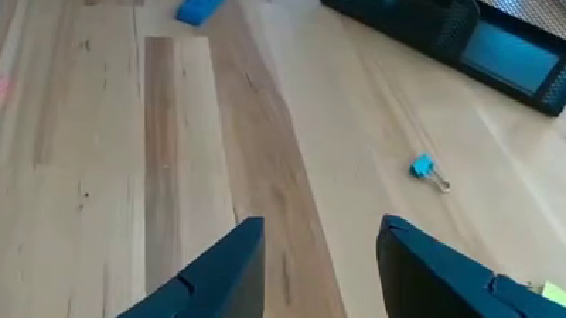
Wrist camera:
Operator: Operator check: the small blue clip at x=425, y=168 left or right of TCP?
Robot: right
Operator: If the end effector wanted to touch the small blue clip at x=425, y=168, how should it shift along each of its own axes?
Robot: 7.1 cm to the right / 4.5 cm down / 15.5 cm forward
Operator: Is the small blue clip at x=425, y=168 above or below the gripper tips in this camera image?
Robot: above
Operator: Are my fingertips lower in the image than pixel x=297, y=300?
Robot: no
